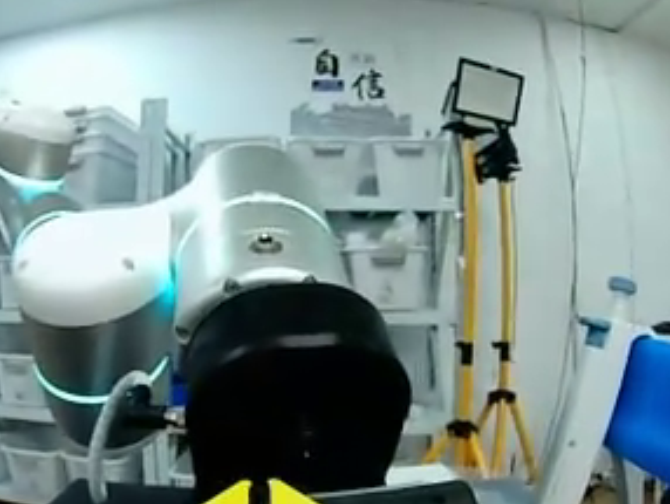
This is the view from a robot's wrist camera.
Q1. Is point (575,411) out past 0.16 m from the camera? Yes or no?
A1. Yes.

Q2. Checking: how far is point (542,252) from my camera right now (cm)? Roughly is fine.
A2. ~240 cm.

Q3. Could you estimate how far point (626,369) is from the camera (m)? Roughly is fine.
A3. ~0.26 m.

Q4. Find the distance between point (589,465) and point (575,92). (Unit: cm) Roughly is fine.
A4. ~279 cm.

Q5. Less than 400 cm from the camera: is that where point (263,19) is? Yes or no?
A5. Yes.

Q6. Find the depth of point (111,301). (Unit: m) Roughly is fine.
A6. ~0.26 m.

